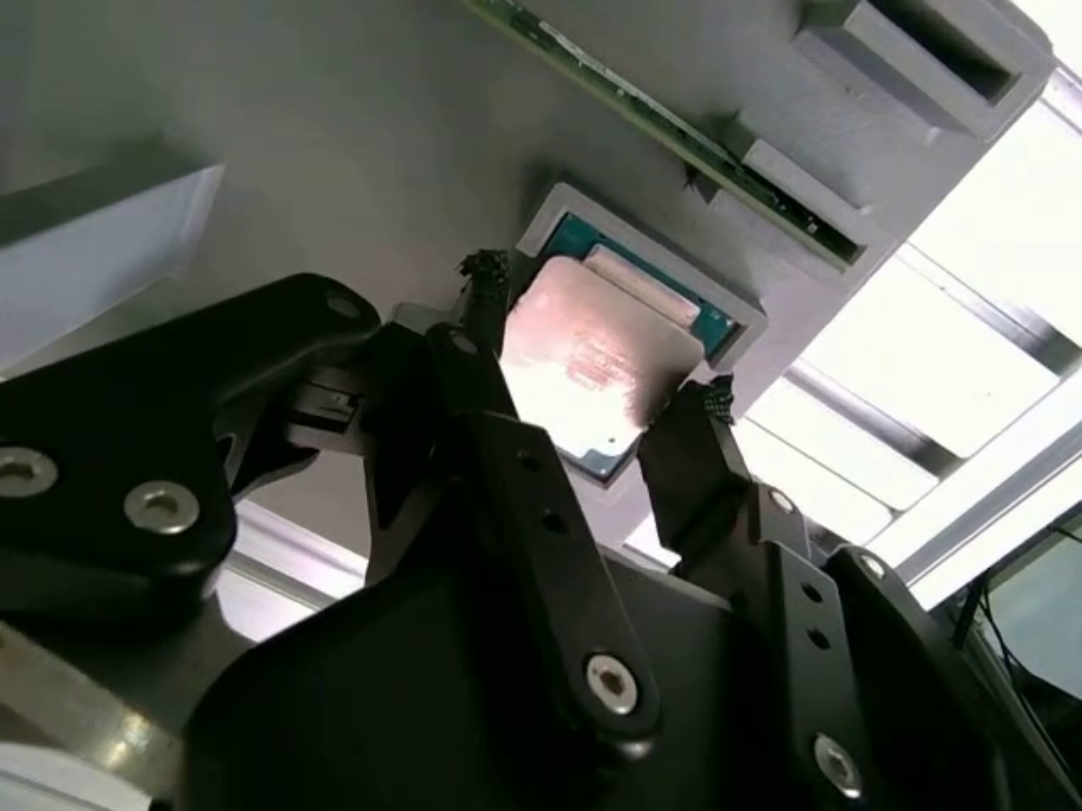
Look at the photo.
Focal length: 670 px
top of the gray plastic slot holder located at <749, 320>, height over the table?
16 millimetres
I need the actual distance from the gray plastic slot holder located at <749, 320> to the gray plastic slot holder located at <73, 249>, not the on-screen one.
136 millimetres
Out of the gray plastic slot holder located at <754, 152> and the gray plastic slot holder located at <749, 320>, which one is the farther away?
the gray plastic slot holder located at <749, 320>
